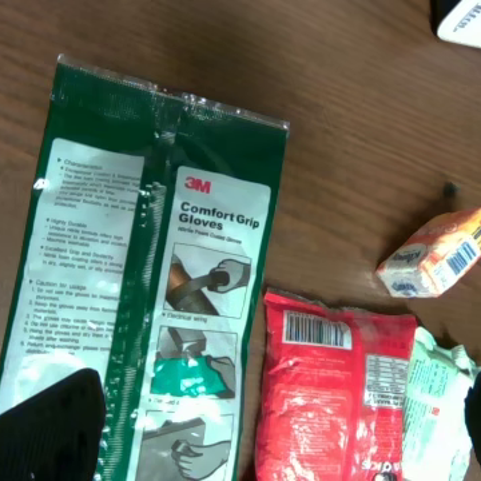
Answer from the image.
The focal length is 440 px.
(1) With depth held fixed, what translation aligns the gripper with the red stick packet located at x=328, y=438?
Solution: right by 2.8 cm and down by 14.8 cm
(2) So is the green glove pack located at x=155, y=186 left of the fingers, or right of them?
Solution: left
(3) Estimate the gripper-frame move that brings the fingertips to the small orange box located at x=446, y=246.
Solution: right by 10.7 cm, down by 5.4 cm and forward by 18.0 cm
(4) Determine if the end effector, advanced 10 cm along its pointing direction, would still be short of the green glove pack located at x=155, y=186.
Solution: yes
